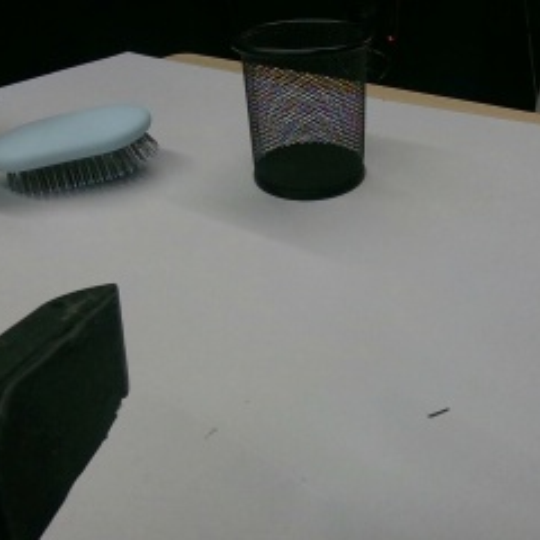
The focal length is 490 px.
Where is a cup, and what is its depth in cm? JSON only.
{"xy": [300, 52], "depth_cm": 27.4}
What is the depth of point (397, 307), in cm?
25.0
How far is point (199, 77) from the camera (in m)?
0.57
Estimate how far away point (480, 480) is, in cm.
17.6
